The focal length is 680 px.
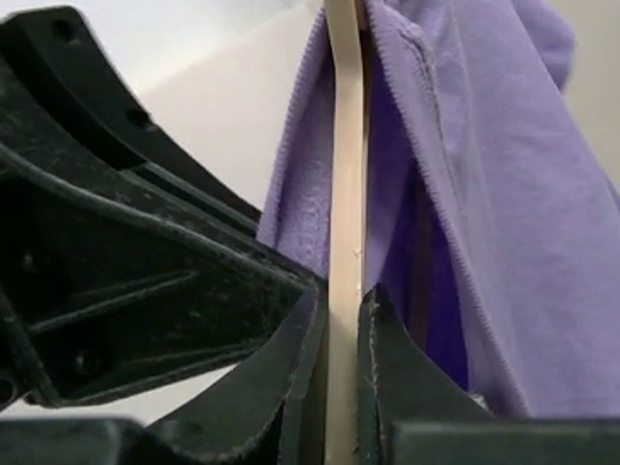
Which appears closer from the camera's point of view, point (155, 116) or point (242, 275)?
point (242, 275)

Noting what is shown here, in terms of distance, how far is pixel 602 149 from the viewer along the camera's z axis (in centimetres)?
69.2

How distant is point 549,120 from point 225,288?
12.6cm

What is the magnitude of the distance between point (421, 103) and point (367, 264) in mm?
46

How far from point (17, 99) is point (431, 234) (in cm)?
11.4

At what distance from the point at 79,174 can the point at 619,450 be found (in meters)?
0.150

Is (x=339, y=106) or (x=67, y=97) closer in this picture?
(x=339, y=106)

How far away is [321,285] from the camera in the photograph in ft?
0.476

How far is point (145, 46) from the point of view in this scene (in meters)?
0.819

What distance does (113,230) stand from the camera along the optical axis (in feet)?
0.552

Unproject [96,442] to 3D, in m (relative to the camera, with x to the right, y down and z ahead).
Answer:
(-0.011, 0.010, 0.035)

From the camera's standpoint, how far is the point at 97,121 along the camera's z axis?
179mm

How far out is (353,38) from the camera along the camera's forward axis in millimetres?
156

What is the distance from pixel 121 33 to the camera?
806 mm

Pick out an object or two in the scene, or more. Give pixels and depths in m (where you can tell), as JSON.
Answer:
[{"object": "t-shirt", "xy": [540, 191], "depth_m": 0.215}, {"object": "hanger", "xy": [339, 125]}]

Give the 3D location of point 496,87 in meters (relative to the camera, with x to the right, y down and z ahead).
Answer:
(0.060, -0.047, 0.212)

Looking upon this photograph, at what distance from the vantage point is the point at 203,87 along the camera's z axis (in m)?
0.837

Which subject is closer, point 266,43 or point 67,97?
point 67,97
